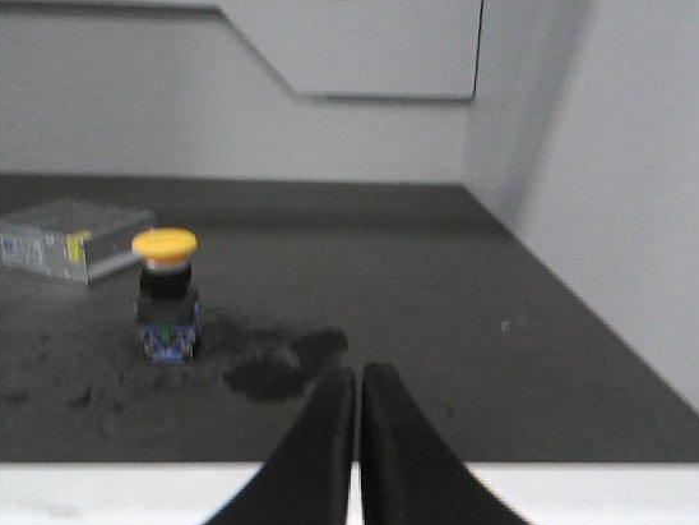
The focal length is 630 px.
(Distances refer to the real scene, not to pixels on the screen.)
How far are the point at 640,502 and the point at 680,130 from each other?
249 mm

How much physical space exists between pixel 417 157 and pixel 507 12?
0.28 m

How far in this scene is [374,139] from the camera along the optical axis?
98.6 centimetres

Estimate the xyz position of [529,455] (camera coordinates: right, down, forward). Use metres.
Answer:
(0.092, 0.099, 0.326)

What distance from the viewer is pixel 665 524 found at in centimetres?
24.6

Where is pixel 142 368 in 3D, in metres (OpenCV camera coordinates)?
(-0.129, 0.066, 0.400)

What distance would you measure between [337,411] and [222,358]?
331 mm

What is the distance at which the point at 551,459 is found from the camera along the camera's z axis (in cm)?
32.4

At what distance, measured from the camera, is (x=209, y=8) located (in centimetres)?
88.7

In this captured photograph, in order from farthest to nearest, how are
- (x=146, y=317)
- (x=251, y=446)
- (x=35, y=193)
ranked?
(x=35, y=193), (x=146, y=317), (x=251, y=446)

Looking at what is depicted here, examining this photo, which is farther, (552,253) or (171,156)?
(171,156)

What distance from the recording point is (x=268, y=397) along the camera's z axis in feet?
1.22

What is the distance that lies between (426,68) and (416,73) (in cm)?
1.6

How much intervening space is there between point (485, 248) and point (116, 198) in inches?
19.05

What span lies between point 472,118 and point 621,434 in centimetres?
66.4

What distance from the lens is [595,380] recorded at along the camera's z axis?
400mm

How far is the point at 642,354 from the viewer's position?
0.44 m

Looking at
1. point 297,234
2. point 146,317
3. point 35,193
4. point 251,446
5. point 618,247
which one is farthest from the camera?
point 35,193

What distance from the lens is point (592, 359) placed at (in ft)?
1.40

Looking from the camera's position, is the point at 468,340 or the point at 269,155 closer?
the point at 468,340

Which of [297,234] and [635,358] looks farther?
[297,234]

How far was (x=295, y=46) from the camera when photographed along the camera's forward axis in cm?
90.2

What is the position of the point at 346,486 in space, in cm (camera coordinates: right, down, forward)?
(0.0, 2.9, 8.2)
